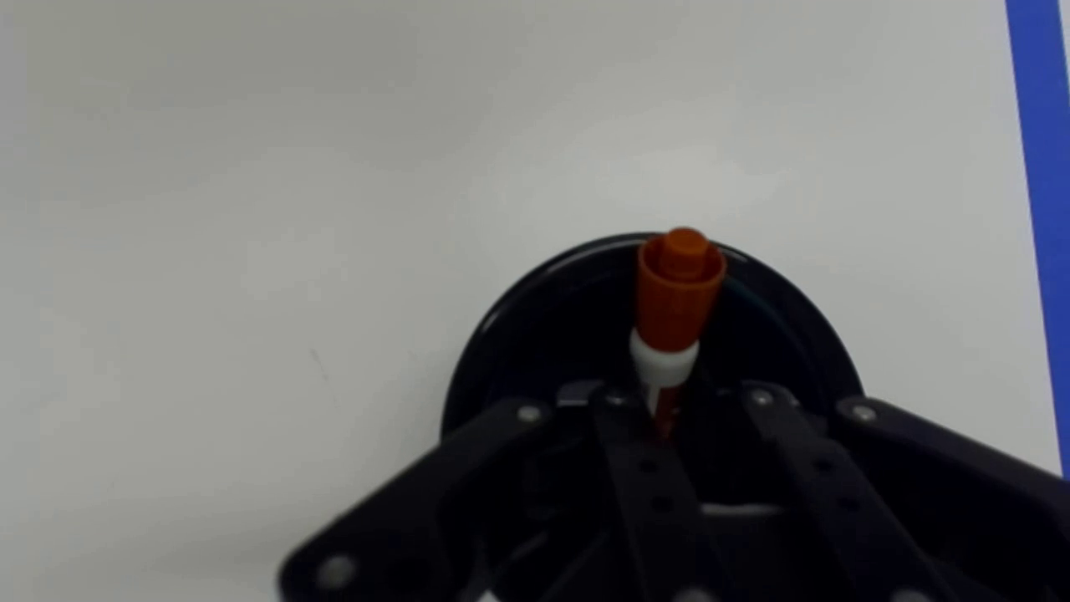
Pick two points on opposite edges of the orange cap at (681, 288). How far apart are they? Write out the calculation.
Actual span ≈ 2.7 cm
Edges: (678, 350), (684, 227)
Span in the image = √((684 − 678)² + (350 − 227)²) = 123 px
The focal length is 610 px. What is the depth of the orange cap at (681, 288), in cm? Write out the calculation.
Distance from the camera = focal length × actual span / span in the image = 610 × 2.7 / 123 = 13.4 cm
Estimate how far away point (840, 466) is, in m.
0.097
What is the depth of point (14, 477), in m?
0.223
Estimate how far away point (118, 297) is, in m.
0.228
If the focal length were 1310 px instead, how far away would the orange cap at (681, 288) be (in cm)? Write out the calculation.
Distance from the camera = focal length × actual span / span in the image = 1310 × 2.7 / 123 = 28.8 cm
